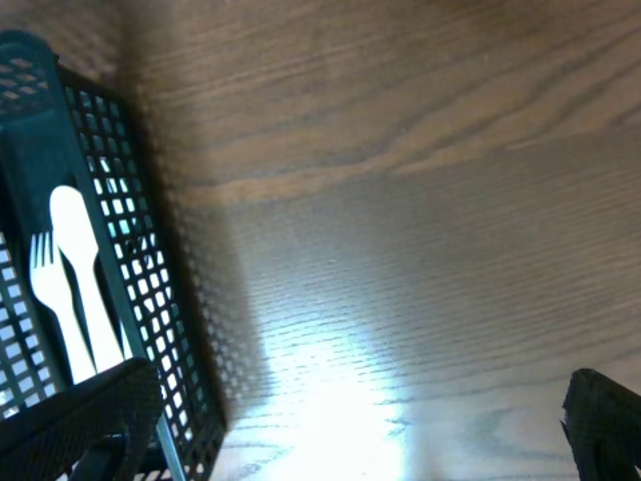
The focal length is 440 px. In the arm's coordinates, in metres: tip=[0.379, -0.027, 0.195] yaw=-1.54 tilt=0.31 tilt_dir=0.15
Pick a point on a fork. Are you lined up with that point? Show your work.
Fork: at (50, 285)
Going straight down, the gripper lands at: (372, 254)
Gap right in the picture ≈ -0.227 m
Gap up in the picture ≈ -0.023 m
Picture right, in the arm's axes = (cos(yaw), sin(yaw)) = (cos(-1.54), sin(-1.54)) = (0.031, -1.000)
Picture up, in the arm's axes = (-sin(yaw), cos(yaw)) = (1.000, 0.031)
Move = gap right × picture right + gap up × picture up = -0.227 × (0.031, -1.000) + (-0.023) × (1.000, 0.031) = (-0.030, 0.226) m
New position = tip + move = (0.379, -0.027) + (-0.030, 0.226) = (0.349, 0.199) m
Distance to move = √((-0.030)² + 0.226²) = 0.228 m
Lined up (within 0.02 m)? 0.228 ≥ 0.02, so no
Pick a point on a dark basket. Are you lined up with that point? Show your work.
Dark basket: at (38, 131)
Going straight down, the gripper lands at: (372, 254)
Gap right in the picture ≈ -0.230 m
Gap up in the picture ≈ 0.083 m
Picture right, in the arm's axes = (cos(yaw), sin(yaw)) = (cos(-1.54), sin(-1.54)) = (0.031, -1.000)
Picture up, in the arm's axes = (-sin(yaw), cos(yaw)) = (1.000, 0.031)
Move = gap right × picture right + gap up × picture up = -0.230 × (0.031, -1.000) + 0.083 × (1.000, 0.031) = (0.076, 0.233) m
New position = tip + move = (0.379, -0.027) + (0.076, 0.233) = (0.455, 0.206) m
Distance to move = √(0.076² + 0.233²) = 0.245 m
Lined up (within 0.02 m)? 0.245 ≥ 0.02, so no
